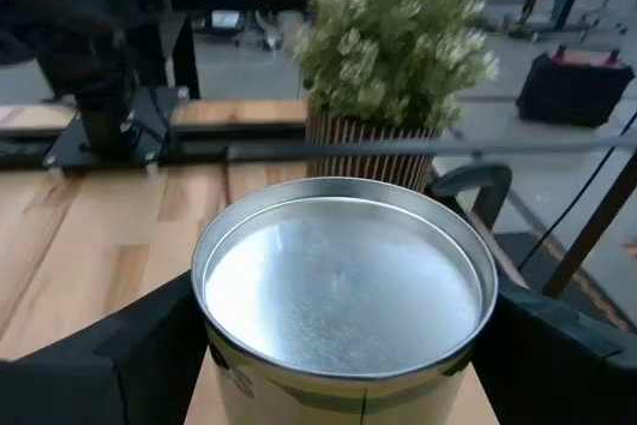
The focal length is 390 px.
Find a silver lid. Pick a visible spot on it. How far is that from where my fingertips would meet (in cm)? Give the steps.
Where the fingertips would meet: at (337, 277), depth ≈ 10.9 cm
Silver lid: at (343, 288), depth ≈ 9.4 cm
Ahead = object depth - fingertip depth = 9.4 - 10.9 = -1.5 cm
Right of the fingertips ≈ 0.0 cm
Down from the fingertips ≈ 0.0 cm
Total distance = √(ahead² + right² + down²) = √((-1.5)² + 0.0² + 0.0²) = 1.5 cm
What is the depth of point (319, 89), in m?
0.322
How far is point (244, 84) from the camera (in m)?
2.806
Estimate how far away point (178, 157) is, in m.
0.472
